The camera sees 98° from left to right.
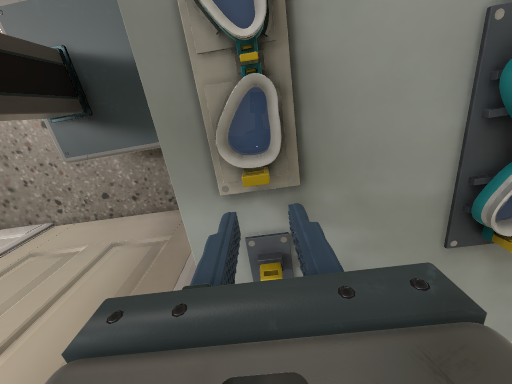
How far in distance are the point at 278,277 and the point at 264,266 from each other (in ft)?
0.067

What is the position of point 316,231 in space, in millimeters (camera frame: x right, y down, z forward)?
(33, 21, 119)

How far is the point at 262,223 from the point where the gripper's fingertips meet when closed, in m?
0.056

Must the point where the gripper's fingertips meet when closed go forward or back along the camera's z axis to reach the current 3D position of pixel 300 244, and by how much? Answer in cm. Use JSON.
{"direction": "back", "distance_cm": 5.1}

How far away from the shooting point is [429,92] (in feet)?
0.572

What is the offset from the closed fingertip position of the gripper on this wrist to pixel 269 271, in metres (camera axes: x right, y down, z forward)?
(0.007, 0.054, 0.044)

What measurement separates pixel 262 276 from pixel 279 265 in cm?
2.1

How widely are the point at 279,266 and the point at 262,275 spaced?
0.75 inches

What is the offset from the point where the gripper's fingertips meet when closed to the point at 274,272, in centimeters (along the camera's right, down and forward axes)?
(1.2, 5.5, 4.5)

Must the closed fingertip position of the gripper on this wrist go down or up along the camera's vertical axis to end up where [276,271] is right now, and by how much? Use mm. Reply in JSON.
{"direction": "down", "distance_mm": 54}

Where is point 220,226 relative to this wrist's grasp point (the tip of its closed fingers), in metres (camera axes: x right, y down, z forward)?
(-0.028, 0.002, -0.021)

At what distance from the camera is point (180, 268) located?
620mm

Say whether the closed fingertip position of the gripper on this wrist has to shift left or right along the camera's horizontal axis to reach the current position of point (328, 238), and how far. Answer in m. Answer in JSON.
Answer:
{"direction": "right", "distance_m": 0.067}

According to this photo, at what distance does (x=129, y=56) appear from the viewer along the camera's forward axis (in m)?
0.602

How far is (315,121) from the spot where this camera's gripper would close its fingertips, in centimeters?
9.2

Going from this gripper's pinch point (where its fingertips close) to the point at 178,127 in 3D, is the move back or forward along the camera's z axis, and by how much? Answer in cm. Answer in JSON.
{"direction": "forward", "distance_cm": 2.3}

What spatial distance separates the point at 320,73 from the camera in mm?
170

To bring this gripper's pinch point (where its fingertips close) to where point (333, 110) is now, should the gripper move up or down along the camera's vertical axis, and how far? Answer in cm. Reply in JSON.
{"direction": "up", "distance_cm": 8.7}

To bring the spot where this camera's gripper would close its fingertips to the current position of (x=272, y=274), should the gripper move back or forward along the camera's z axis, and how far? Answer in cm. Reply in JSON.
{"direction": "forward", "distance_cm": 4.5}

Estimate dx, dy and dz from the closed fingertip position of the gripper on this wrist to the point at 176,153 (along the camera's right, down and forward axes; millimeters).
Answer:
(-75, -54, 31)
